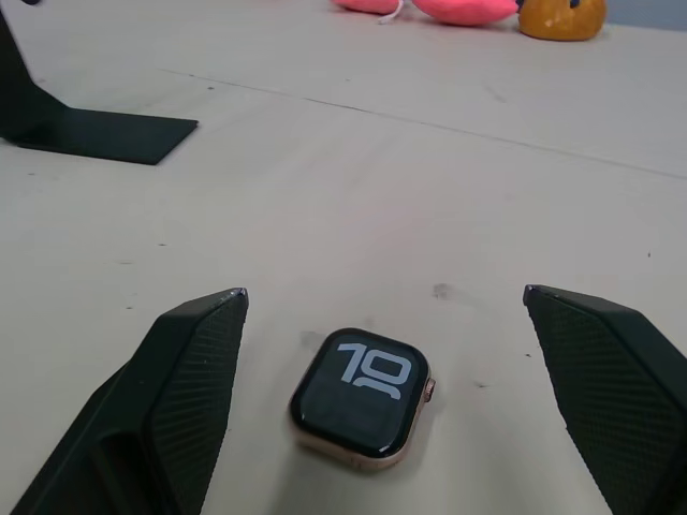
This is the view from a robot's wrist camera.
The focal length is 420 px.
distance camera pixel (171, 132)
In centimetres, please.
Its depth is about 26.2 centimetres.
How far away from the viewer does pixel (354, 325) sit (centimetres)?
Around 15.0 centimetres.
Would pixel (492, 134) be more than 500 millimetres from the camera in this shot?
No.
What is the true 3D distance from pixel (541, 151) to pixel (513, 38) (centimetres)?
They're about 27.7 centimetres apart.
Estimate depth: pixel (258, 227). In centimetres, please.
Pixel (258, 227) sits about 19.1 centimetres away.
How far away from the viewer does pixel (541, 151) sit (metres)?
Looks like 0.253 metres.
